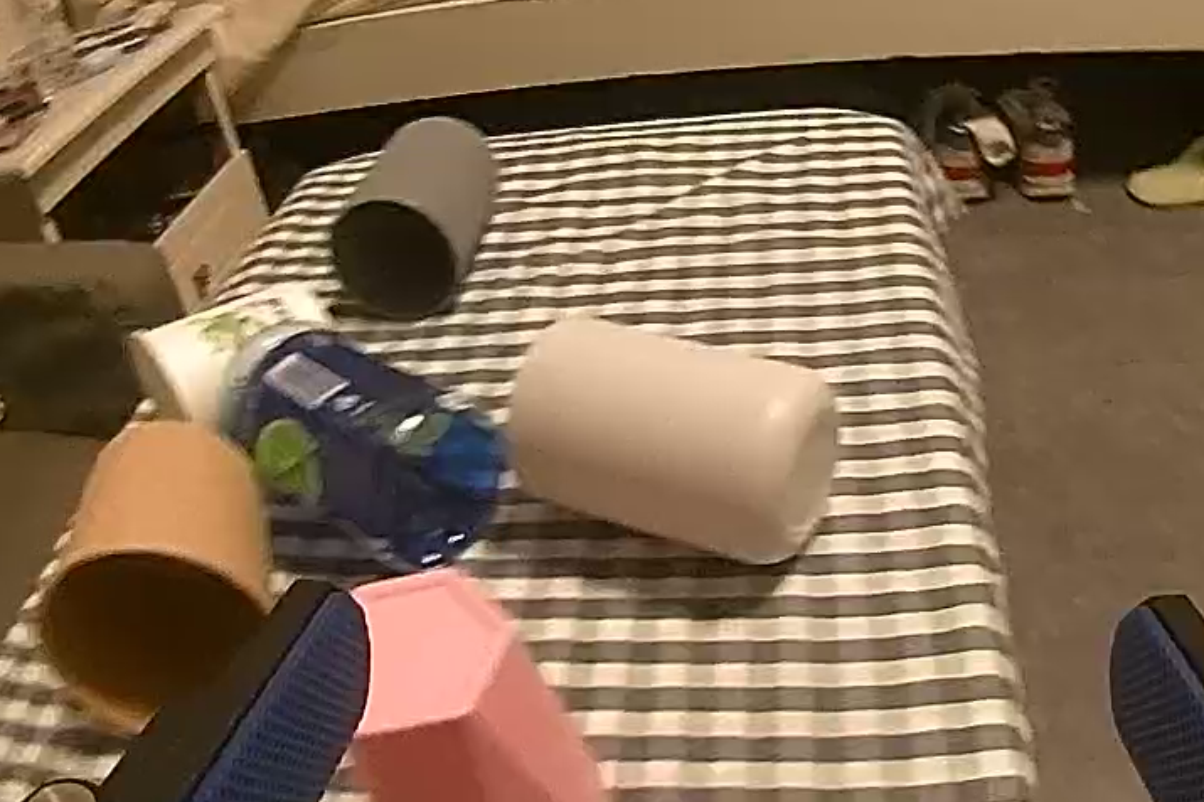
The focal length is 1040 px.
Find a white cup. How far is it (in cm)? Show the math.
Location: (703, 445)
Edge pixels: (645, 531), (699, 343)
Apparent size = √((699 - 645)² + (531 - 343)²) = 196 px
Real size ≈ 6.5 cm
Distance from the camera = focal length · real size / apparent size = 1040 · 6.5 / 196 = 34.5 cm
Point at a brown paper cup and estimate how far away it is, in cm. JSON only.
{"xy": [159, 582], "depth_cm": 34.3}
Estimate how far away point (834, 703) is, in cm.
30.3
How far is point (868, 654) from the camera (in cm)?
31.7
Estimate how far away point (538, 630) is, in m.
0.34
